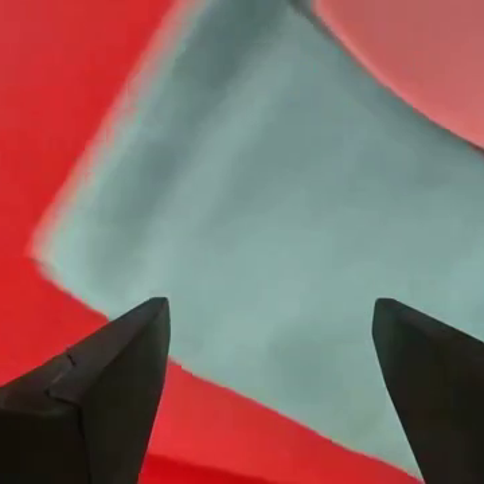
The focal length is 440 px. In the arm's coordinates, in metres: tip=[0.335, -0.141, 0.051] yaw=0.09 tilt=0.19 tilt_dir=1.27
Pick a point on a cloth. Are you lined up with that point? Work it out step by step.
Cloth: pixel (281, 202)
Where the gripper would land: (261, 283)
Error right in the picture ≈ 0.007 m
Error up in the picture ≈ 0.028 m
Picture right, in the arm's axes = (cos(yaw), sin(yaw)) = (cos(0.09), sin(0.09)) = (0.996, 0.090)
Picture up, in the arm's axes = (-sin(yaw), cos(yaw)) = (-0.090, 0.996)
Move = error right × picture right + error up × picture up = 0.007 × (0.996, 0.090) + 0.028 × (-0.090, 0.996) = (0.004, 0.029) m
New position = tip + move = (0.335, -0.141) + (0.004, 0.029) = (0.339, -0.112) m
Distance to move = √(0.004² + 0.029²) = 0.029 m
Lined up (within 0.02 m)? 0.029 ≥ 0.02, so no
